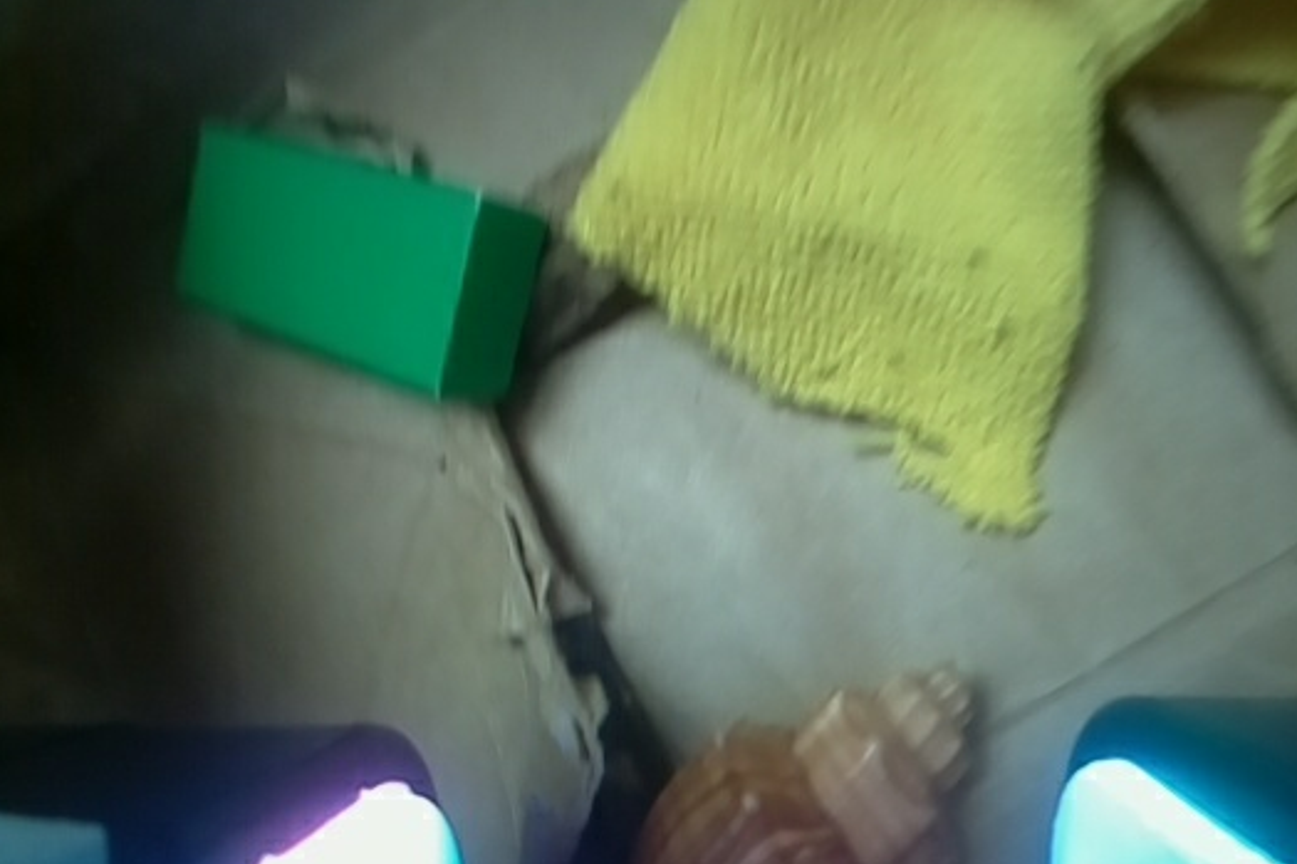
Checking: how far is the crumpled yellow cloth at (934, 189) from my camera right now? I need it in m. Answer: 0.106 metres, roughly.
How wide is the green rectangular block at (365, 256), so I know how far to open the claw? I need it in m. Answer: 0.030 metres, roughly.
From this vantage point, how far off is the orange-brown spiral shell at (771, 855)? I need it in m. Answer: I'd say 0.090 metres.
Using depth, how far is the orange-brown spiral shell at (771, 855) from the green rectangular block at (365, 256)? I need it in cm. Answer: ~9.9 centimetres
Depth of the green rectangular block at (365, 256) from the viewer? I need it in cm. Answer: 11.8 centimetres, roughly.
